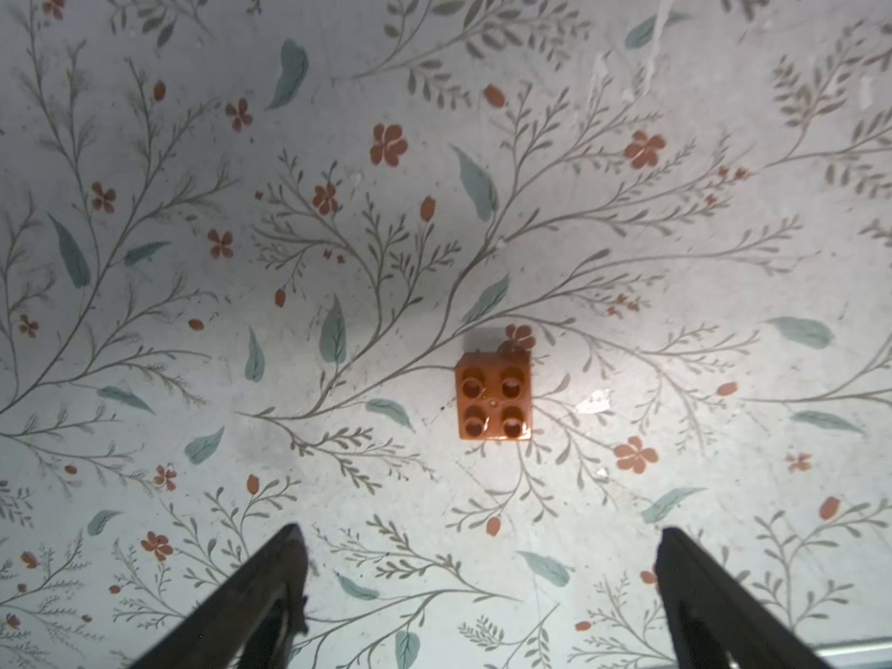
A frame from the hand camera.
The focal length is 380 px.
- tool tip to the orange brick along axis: 6.4 cm
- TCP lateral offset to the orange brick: 0.1 cm right
